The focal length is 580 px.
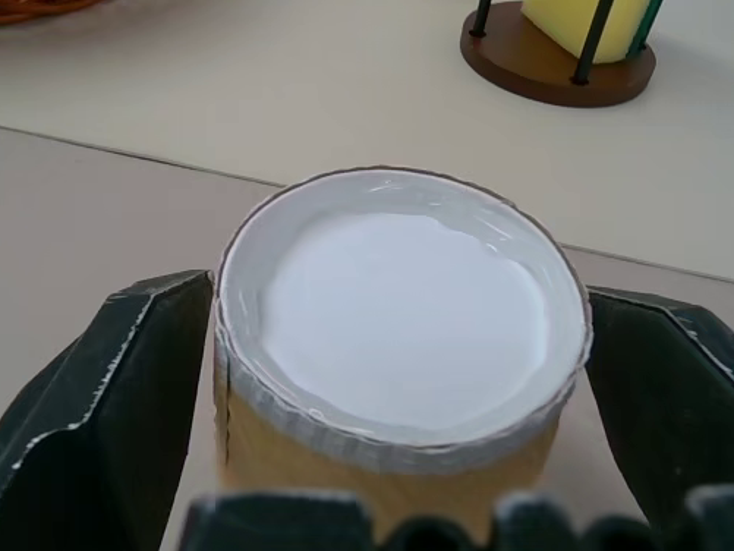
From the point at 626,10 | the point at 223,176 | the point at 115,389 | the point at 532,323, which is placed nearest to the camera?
the point at 115,389

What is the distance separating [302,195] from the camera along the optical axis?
0.316 feet

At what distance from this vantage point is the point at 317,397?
0.071 m

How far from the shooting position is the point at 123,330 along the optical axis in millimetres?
69

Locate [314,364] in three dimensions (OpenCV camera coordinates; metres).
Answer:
(-0.007, 0.011, 0.075)

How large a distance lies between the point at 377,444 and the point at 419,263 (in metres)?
0.032

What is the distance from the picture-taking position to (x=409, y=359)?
78mm

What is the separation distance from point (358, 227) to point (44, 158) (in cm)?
18.3

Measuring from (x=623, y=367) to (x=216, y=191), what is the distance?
0.168 m

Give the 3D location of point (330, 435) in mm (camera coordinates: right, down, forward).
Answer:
(-4, 19, 68)

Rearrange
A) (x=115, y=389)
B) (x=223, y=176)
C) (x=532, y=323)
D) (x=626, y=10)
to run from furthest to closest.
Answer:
1. (x=626, y=10)
2. (x=223, y=176)
3. (x=532, y=323)
4. (x=115, y=389)

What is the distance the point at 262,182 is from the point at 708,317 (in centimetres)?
17.5

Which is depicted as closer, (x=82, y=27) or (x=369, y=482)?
(x=369, y=482)

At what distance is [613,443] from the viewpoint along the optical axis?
0.090 meters

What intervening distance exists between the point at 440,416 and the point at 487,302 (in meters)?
0.021

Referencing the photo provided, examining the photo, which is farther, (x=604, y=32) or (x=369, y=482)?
(x=604, y=32)

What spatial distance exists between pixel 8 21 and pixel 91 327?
29.9cm

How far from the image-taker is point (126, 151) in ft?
0.751

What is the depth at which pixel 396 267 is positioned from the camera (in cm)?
8.8

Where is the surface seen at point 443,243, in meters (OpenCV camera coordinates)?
(0.012, -0.005, 0.093)

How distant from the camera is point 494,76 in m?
0.300

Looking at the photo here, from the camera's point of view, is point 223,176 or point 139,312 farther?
point 223,176

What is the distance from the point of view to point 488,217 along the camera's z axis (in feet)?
0.320
